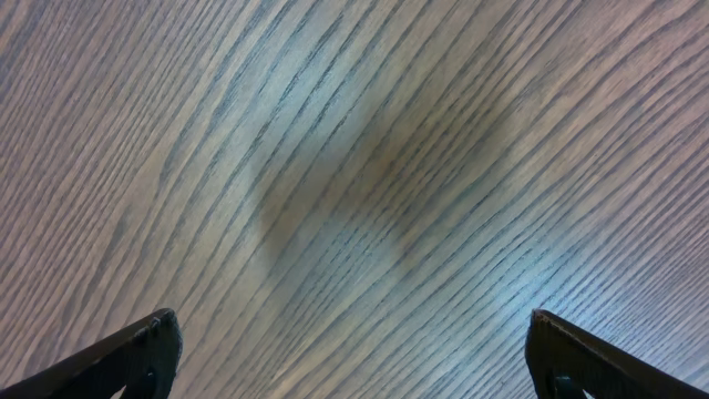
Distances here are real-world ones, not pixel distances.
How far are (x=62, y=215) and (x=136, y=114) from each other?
61mm

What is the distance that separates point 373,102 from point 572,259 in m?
0.110

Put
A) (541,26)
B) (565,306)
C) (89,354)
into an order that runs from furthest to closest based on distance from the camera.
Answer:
(565,306) > (541,26) > (89,354)

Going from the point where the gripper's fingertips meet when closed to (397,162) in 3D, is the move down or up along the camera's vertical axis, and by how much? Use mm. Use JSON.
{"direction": "up", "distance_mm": 50}

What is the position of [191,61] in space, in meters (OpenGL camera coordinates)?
(-0.065, 0.056, -0.146)

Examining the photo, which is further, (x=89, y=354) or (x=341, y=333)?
(x=341, y=333)

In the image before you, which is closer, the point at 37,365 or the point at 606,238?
the point at 606,238

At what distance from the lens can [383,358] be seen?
0.560ft

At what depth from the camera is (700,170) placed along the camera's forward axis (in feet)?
0.481

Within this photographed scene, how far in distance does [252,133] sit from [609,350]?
13.5 centimetres

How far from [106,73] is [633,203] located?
0.746 feet

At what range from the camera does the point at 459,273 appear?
0.160m

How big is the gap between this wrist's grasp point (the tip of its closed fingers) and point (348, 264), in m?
0.067

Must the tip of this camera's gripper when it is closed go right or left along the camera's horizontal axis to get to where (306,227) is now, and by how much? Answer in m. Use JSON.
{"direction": "left", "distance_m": 0.020}

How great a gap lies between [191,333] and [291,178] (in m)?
0.092

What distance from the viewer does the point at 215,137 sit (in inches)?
5.98

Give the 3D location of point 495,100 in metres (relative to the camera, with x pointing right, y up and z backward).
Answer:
(0.058, 0.039, -0.144)

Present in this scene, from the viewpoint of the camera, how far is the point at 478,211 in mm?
154

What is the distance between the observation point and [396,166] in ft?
0.496

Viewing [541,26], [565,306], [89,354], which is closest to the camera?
[89,354]

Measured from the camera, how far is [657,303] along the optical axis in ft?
0.521

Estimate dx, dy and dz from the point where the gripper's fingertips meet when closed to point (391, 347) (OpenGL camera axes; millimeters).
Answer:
(19, -36, -74)

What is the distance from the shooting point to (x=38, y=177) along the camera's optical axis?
0.159 metres

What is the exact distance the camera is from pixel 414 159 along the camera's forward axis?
0.150 metres

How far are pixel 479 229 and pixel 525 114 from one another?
5.1cm

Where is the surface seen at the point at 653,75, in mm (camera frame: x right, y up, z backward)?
(119, 48, -140)
